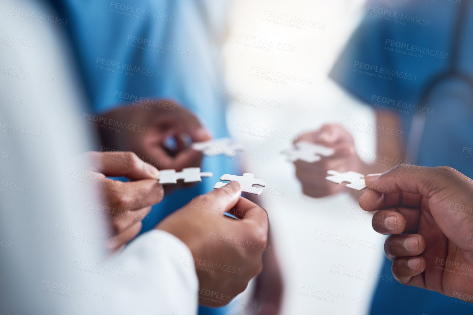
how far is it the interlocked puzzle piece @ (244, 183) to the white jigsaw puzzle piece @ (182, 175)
About 5.2 cm
